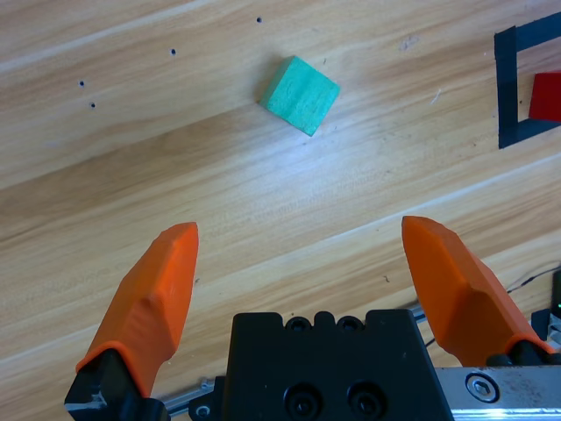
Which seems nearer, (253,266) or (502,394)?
(502,394)

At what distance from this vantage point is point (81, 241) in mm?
288

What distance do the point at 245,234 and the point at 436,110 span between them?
202 millimetres

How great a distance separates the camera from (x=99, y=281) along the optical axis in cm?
30.3

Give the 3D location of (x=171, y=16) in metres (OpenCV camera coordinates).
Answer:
(-0.077, -0.139, 0.241)

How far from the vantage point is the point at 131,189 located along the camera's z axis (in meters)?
0.280

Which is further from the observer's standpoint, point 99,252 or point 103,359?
point 99,252

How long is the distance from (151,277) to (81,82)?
21.3cm

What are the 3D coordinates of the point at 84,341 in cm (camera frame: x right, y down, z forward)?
(-18.3, 12.1, 32.1)

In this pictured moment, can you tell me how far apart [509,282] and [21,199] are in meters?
0.494

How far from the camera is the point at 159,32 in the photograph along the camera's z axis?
244mm

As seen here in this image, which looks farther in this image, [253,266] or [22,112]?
[253,266]

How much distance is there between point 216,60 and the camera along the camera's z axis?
0.257 m

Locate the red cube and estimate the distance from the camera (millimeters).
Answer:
(545,97), 303 millimeters

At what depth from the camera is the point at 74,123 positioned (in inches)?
10.02

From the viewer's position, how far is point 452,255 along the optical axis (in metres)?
0.106

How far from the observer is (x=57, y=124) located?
25.3 cm

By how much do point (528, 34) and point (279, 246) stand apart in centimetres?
28.4

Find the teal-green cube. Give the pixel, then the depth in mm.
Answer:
[300,96], 238 mm
